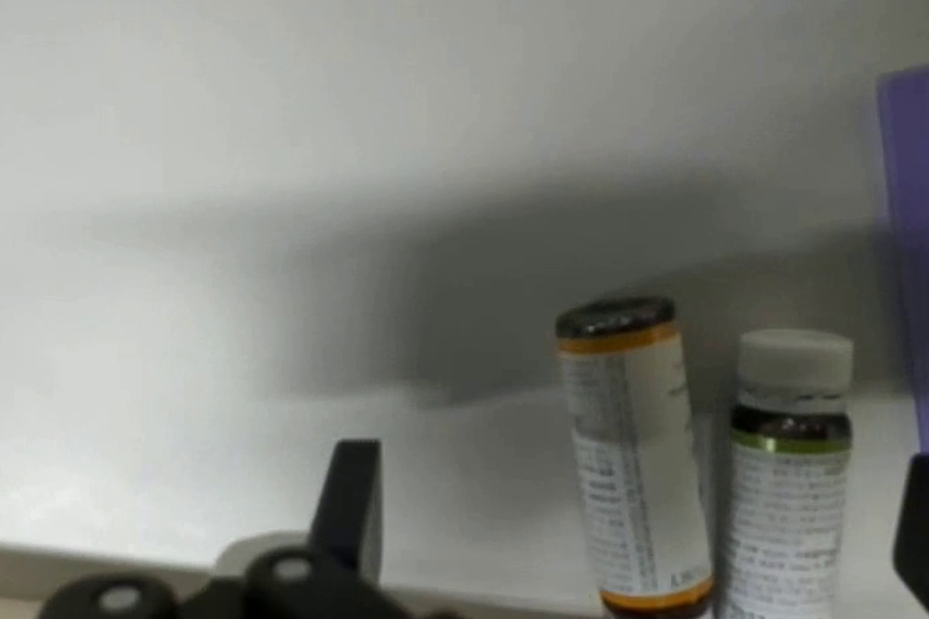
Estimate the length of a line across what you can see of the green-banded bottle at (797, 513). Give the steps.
Physical size ~ 2.2 cm
Opposite edges: (730, 510), (844, 516)
Apparent size = sqrt((844 - 730)**2 + (516 - 510)**2) = 114 px
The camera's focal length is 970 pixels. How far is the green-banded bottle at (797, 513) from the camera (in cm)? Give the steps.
Depth = focal length * physical size / apparent size = 970 * 2.2 / 114 = 18.7 cm
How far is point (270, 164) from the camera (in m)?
0.19
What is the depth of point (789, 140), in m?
0.20
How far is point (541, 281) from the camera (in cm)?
20.3
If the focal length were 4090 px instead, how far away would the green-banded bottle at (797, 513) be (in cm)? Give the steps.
Depth = focal length * physical size / apparent size = 4090 * 2.2 / 114 = 78.9 cm
